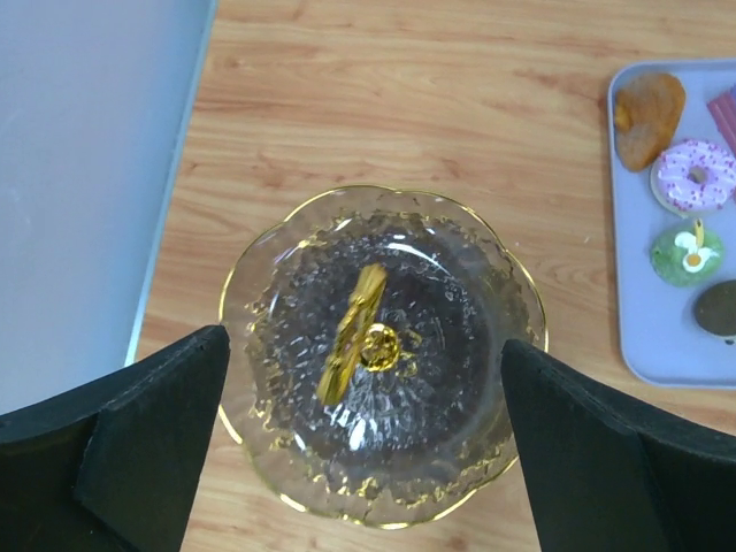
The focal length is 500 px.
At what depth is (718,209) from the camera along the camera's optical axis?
1.443 feet

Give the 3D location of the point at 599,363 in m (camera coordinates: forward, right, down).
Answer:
(0.450, 0.211, 0.080)

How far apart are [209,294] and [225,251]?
0.156ft

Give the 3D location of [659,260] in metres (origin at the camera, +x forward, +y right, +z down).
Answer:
(0.445, 0.262, -0.014)

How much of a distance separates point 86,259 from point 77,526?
1.497ft

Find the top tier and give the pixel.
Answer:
(445,344)

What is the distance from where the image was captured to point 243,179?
0.52 metres

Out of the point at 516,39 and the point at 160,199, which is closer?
the point at 516,39

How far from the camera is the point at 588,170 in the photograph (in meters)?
0.48

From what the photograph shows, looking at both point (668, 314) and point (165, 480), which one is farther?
point (668, 314)

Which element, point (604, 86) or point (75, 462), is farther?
point (604, 86)

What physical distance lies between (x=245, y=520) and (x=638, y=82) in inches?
21.97

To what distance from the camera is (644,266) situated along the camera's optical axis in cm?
45.7

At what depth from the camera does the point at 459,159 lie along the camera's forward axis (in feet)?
1.63

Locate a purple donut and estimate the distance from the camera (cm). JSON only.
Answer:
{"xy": [695, 176], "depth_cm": 44.9}

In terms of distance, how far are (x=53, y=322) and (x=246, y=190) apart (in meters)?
0.22

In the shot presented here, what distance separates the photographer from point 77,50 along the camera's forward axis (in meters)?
0.42

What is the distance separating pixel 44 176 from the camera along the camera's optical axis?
406 mm

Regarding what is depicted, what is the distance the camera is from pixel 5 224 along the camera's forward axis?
377 millimetres
